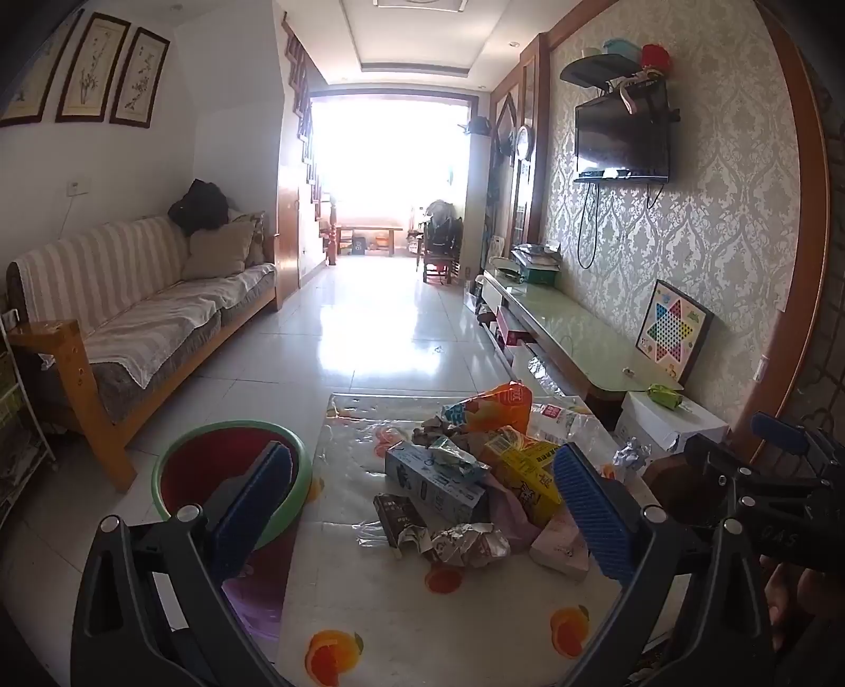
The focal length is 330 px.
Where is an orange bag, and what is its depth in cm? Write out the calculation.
Position in the image: (503, 406)
Edges: (452, 405), (530, 408)
Apparent size = √((530 − 452)² + (408 − 405)²) = 78 px
Actual size ≈ 11.6 cm
Depth = focal length × actual size ÷ apparent size = 330 × 11.6 ÷ 78 = 49.1 cm
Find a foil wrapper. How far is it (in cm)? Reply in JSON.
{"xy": [476, 545], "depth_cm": 29.0}
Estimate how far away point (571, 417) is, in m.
0.424
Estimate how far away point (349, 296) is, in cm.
276.8
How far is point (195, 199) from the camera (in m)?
1.652
